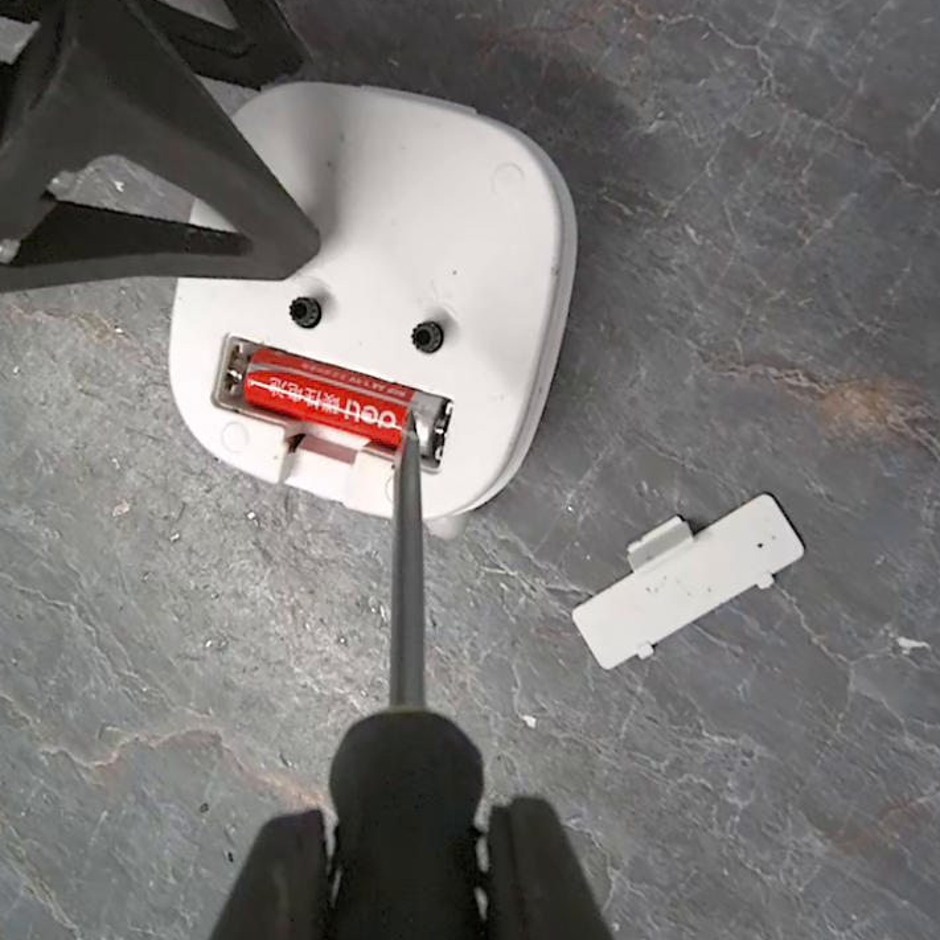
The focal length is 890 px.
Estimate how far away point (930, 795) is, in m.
0.21
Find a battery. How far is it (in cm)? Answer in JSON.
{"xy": [278, 384], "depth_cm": 21.2}
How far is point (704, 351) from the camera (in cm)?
22.1
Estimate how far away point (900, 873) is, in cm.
21.6
